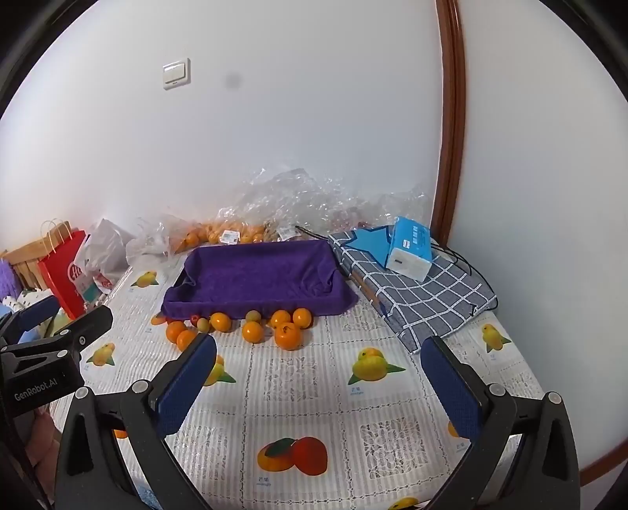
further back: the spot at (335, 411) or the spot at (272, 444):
spot at (335, 411)
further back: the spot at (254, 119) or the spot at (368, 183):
spot at (368, 183)
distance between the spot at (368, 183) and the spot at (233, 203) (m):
0.403
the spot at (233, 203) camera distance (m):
0.664
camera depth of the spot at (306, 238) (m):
0.601
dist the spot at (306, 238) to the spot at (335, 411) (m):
0.421
